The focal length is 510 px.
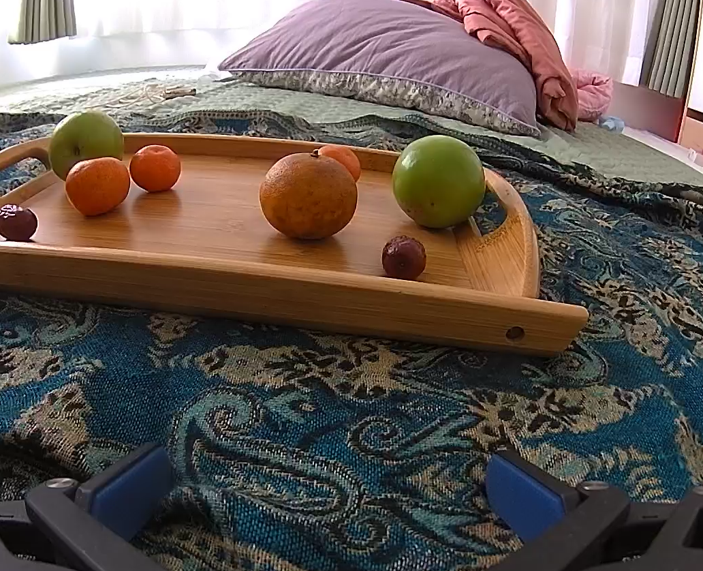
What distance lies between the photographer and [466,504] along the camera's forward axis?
135mm

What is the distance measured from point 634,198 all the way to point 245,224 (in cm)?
39.4

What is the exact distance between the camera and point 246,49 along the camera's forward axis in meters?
1.019

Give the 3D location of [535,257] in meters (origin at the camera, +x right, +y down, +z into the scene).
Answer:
(0.088, -0.015, 0.232)

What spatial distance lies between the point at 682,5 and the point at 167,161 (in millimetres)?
1812

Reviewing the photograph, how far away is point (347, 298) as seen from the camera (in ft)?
0.658

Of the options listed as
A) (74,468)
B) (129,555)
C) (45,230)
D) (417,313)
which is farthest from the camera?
(45,230)

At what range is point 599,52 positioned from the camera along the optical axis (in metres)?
1.469

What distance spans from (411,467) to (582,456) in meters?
0.061

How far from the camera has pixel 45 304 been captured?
0.681 ft

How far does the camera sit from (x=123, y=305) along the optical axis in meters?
0.210

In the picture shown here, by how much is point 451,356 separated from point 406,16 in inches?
38.38

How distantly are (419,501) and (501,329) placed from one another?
9.1 cm

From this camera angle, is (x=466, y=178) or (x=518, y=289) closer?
(x=518, y=289)

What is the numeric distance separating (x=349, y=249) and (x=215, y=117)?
0.362 metres

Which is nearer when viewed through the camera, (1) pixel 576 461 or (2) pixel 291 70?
(1) pixel 576 461

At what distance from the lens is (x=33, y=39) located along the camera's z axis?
1.331m

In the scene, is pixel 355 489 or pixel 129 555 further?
pixel 355 489

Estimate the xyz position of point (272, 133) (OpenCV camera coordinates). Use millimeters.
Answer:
(-86, -169, 543)

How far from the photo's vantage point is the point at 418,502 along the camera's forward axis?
13.5 cm

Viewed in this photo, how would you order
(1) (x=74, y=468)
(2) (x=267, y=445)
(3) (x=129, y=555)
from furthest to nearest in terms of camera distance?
1. (2) (x=267, y=445)
2. (1) (x=74, y=468)
3. (3) (x=129, y=555)

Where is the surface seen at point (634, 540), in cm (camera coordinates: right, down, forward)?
(5.1, 4.4, 7.2)

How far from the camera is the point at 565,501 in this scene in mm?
82
